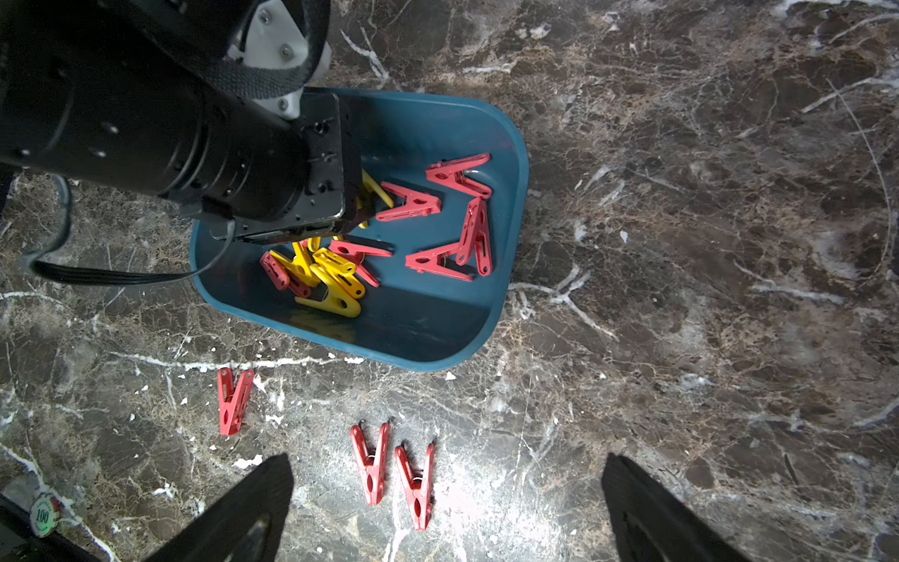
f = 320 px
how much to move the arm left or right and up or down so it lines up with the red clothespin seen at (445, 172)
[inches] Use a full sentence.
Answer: Lining the jaws up with the red clothespin seen at (445, 172) requires a translation of 0.1 in left and 2.1 in up.
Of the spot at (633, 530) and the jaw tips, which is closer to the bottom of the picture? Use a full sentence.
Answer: The spot at (633, 530) is closer to the bottom edge than the jaw tips.
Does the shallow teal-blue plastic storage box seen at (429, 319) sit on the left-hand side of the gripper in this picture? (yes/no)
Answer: Yes
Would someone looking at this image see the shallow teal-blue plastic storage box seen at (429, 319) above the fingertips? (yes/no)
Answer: Yes.
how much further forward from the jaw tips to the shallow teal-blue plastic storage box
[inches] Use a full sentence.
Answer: Looking down the gripper's axis, the fingertips are behind the shallow teal-blue plastic storage box by 6.2 in.
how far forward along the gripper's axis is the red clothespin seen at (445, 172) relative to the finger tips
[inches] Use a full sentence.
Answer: Along where the gripper points, the separation between its tips and the red clothespin seen at (445, 172) is 8.0 in.
